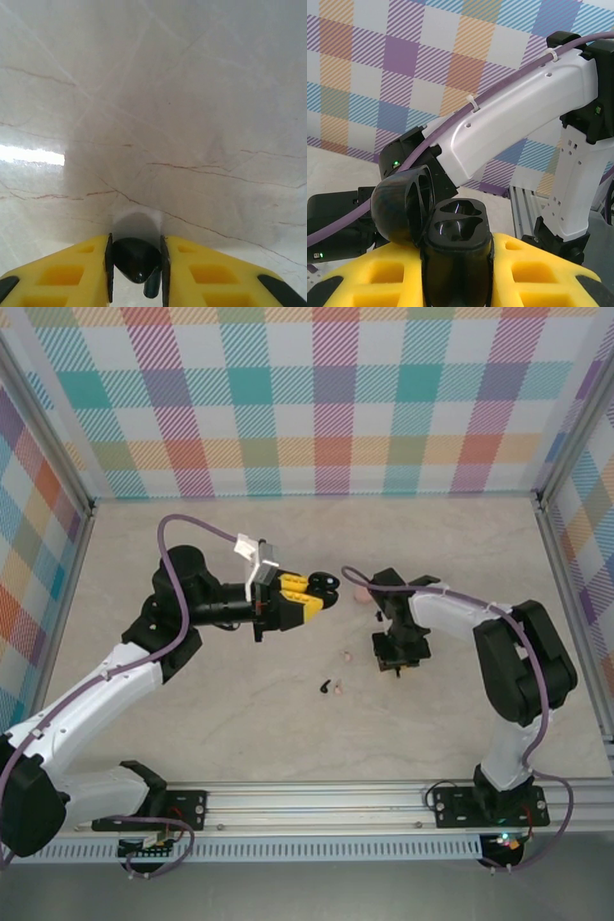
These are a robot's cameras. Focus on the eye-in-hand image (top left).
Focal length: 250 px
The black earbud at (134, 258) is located 0.006 metres from the end effector's fingertips.
